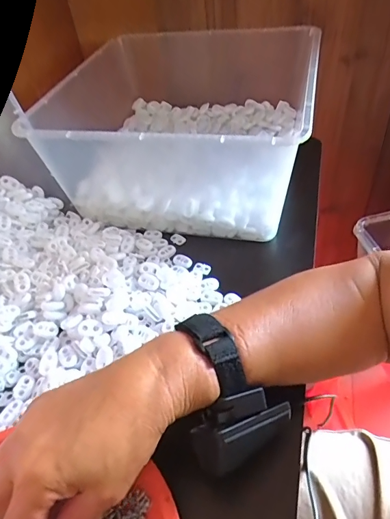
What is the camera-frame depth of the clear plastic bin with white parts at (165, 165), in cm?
51.0
